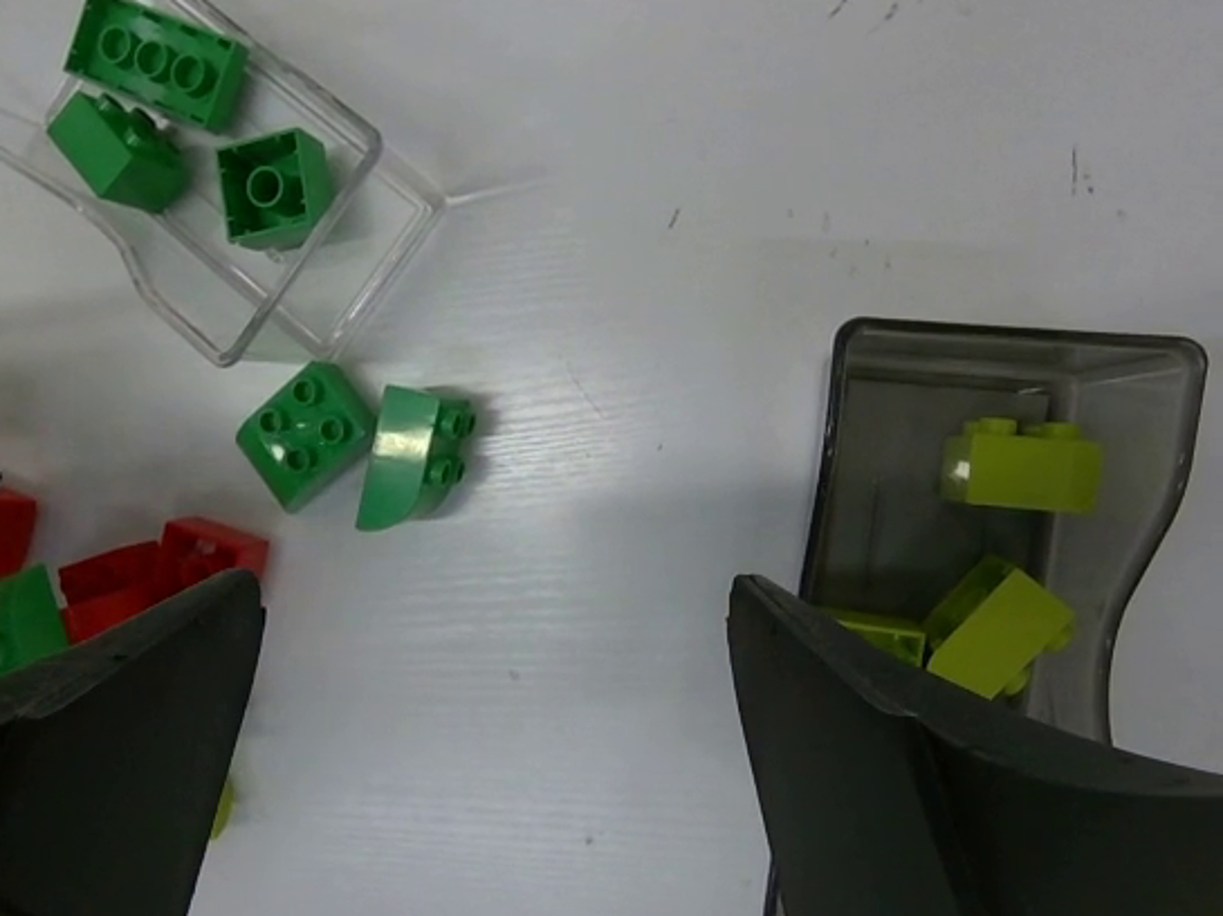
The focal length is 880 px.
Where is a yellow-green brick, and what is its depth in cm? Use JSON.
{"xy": [1010, 465], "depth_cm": 23.3}
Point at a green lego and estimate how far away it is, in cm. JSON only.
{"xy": [308, 432], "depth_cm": 29.6}
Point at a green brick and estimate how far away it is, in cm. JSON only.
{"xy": [129, 162], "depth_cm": 28.7}
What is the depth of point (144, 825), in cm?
10.7
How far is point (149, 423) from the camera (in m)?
0.33
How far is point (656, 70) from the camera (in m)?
0.28
